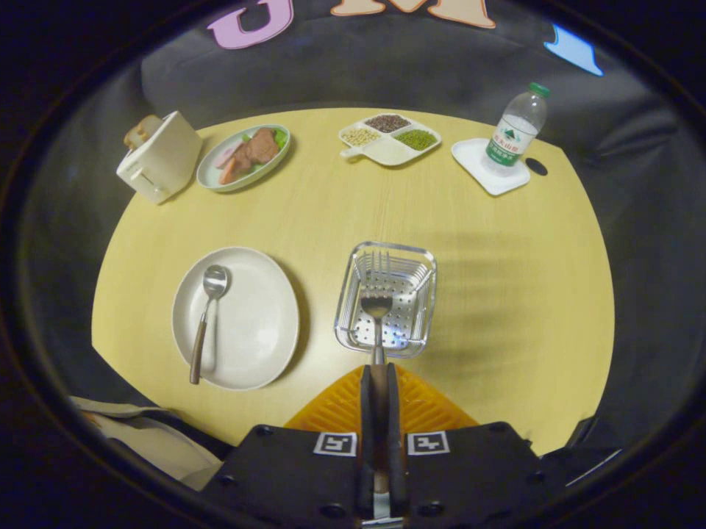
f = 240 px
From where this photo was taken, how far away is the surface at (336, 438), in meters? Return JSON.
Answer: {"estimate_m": 0.061}
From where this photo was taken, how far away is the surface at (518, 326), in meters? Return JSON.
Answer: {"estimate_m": 0.266}
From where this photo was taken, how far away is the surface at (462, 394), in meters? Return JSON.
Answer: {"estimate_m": 0.240}
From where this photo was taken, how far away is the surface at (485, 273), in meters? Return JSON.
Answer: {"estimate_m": 0.299}
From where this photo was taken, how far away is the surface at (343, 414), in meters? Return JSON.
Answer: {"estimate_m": 0.085}
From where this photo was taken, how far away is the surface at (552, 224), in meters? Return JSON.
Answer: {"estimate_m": 0.310}
